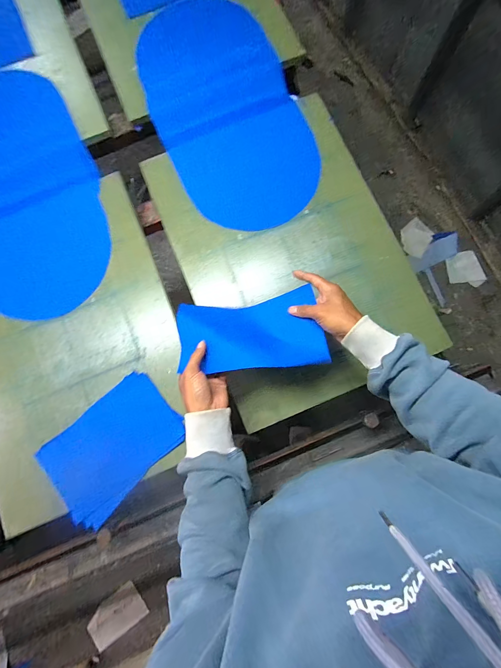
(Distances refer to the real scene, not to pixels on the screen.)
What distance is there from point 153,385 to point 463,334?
4.836ft

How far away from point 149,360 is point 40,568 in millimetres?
435

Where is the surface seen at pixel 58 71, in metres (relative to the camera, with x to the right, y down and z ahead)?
(-0.474, -0.648, 0.715)

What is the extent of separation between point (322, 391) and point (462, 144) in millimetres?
1362

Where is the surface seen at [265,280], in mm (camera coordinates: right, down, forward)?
(32, -112, 602)

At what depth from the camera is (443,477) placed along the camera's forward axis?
0.27m

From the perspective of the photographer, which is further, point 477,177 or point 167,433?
point 477,177

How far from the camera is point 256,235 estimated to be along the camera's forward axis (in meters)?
0.62

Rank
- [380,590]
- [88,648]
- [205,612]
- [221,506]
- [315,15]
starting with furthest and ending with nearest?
[315,15], [88,648], [221,506], [205,612], [380,590]

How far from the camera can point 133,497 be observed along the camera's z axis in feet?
1.81

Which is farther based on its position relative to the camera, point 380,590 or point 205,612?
point 205,612

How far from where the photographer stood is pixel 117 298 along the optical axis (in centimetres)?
62.8

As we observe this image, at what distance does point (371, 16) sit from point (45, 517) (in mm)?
2089

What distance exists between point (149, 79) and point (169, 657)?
985 mm

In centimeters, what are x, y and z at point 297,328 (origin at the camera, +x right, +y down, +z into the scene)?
(7.8, -0.9, 47.6)

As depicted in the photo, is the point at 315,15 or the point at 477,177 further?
the point at 315,15

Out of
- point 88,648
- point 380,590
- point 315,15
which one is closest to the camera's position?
point 380,590

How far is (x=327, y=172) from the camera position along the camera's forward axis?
2.148 feet

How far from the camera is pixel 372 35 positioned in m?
1.30

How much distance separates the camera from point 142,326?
612 mm

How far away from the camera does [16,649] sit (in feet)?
3.89

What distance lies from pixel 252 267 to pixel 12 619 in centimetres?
174.7

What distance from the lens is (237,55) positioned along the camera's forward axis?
67.3 centimetres
